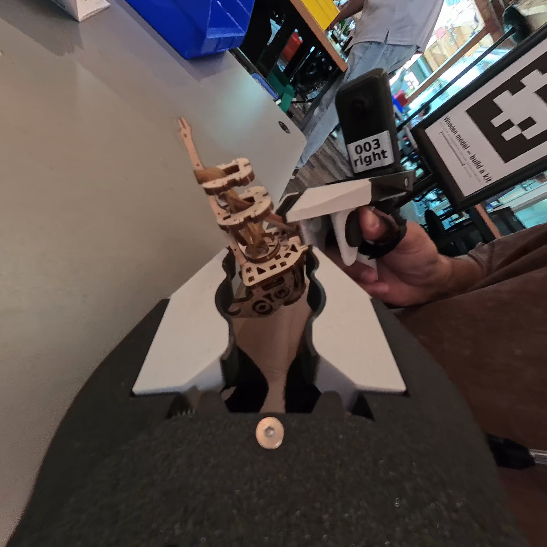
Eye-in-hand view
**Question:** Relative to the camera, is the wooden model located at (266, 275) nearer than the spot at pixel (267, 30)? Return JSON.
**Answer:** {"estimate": true}

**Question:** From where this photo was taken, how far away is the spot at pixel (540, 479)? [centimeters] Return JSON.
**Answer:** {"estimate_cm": 14}

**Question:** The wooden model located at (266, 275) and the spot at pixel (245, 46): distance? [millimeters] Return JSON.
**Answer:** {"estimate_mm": 2161}

